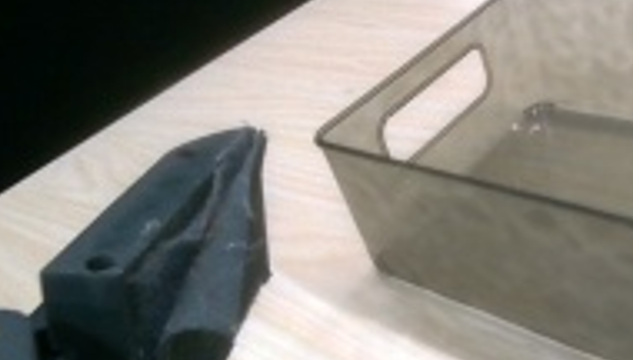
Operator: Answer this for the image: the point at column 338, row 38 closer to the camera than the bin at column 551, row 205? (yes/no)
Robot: No.
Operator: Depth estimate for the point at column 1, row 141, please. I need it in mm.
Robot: 1366 millimeters or so.
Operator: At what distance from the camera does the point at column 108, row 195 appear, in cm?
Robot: The depth is 51.7 centimeters.
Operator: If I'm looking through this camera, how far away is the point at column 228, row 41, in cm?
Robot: Roughly 158.3 centimeters.
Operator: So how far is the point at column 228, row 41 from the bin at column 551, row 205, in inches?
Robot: Estimated: 55.8 inches.
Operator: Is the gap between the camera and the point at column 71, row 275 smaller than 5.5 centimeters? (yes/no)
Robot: No.
